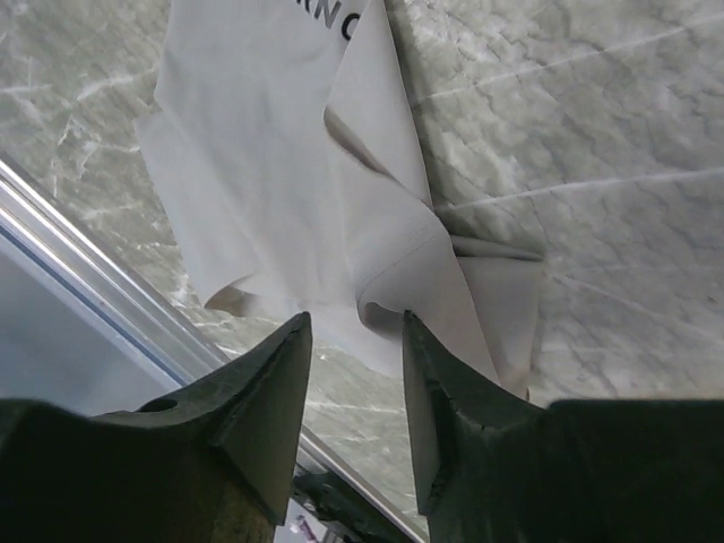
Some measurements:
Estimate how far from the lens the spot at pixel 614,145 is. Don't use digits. Five inches
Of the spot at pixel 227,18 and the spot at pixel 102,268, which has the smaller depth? The spot at pixel 227,18
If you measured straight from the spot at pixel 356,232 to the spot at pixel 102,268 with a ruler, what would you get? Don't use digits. Eight inches
